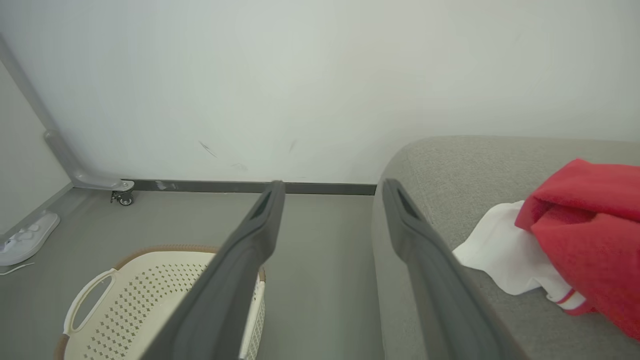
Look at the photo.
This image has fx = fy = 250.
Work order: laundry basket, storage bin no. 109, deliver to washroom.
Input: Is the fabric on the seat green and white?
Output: No, it's red and white.
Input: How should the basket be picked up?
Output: Grip it by its handle or rim.
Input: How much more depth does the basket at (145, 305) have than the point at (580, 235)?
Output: 34.4cm
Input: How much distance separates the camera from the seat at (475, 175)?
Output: 31.5cm
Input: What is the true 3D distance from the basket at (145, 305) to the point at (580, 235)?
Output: 65.9cm
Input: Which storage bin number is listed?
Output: Bin no. 109
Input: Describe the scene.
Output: A gripper's two dark fingers point toward a grey floor and a white wall. A cream basket with holes sits on the floor at the left, and a grey upholstered seat with red and white fabric on it is at the right. A white shoe and a small caster wheel are visible at the far left.
